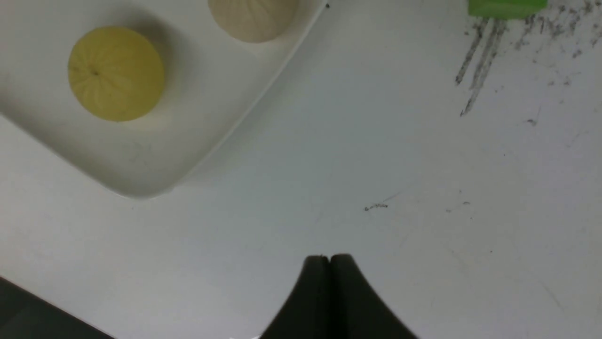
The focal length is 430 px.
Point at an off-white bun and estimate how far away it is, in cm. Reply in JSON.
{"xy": [254, 20], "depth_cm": 23.9}
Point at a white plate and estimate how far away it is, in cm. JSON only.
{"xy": [141, 153], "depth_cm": 29.0}
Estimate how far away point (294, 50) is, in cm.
27.0
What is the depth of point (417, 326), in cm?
30.8
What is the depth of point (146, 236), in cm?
30.2
